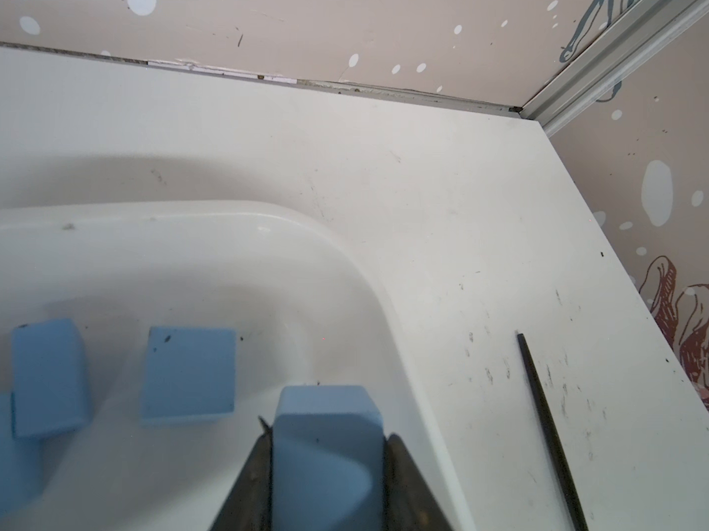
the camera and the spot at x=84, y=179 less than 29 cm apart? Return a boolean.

True

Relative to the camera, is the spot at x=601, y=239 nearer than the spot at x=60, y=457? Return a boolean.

False

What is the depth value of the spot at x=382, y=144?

27 cm, roughly.

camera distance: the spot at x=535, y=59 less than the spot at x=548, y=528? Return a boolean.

False

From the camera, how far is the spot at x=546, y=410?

Depth: 23 cm.

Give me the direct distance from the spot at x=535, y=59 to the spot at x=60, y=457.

Roughly 49 cm.

